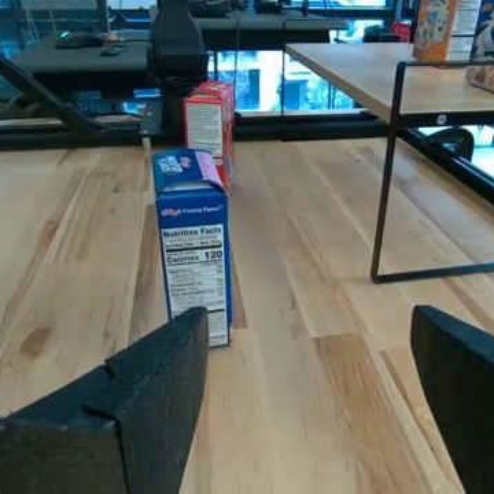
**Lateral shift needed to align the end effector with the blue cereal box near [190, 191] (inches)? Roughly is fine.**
left 2 in

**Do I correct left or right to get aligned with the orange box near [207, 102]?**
left

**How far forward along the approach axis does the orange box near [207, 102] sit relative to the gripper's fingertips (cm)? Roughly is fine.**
about 38 cm

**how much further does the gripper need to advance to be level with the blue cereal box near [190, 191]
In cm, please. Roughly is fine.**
about 15 cm

